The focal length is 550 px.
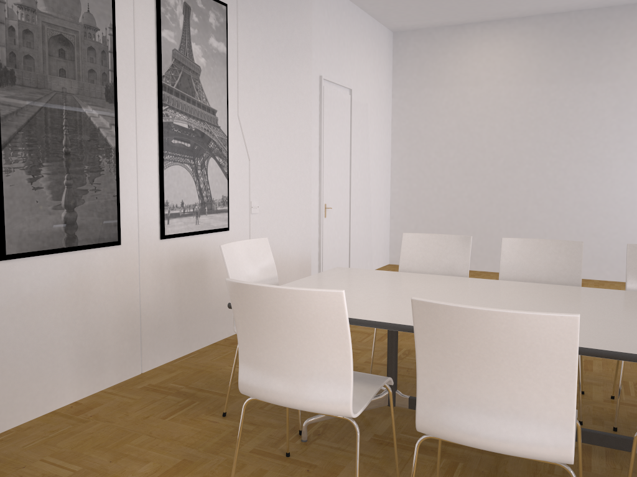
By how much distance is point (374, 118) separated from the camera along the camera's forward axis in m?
7.73

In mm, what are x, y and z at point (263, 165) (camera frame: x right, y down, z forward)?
(-488, -546, 4890)

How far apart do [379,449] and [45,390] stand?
1.83 m

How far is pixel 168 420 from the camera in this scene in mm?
2954

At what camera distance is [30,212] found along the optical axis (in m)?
2.87

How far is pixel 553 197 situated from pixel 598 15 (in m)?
2.37

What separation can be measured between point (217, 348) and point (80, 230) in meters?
1.51

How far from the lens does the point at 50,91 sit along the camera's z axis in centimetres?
295

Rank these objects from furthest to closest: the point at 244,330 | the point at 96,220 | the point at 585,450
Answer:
1. the point at 96,220
2. the point at 585,450
3. the point at 244,330

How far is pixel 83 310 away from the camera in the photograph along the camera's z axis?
321 cm

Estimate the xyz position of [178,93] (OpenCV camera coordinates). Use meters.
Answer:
(-0.97, -0.93, 3.83)

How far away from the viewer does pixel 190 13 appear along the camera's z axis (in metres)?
3.91

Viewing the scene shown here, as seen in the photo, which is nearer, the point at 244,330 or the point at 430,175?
the point at 244,330

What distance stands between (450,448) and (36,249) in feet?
7.68

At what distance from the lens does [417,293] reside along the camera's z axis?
9.09 feet

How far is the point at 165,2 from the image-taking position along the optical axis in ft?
12.1

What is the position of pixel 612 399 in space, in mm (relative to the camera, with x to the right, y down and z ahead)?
(1744, 1023, 3272)

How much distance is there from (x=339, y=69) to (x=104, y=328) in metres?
4.39

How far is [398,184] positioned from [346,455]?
614 centimetres

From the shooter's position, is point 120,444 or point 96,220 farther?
point 96,220

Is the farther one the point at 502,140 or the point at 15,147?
the point at 502,140

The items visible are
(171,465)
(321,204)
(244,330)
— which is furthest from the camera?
(321,204)

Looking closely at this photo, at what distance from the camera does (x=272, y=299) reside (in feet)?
6.26
